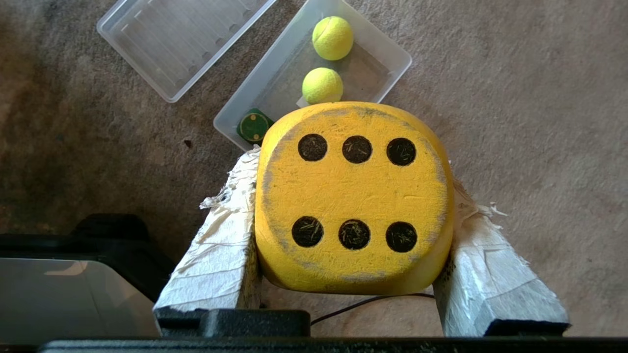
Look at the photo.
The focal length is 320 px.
(1) How wide does the hand have to open to take the tennis ball @ (332, 36)?
Solution: Around 6 cm.
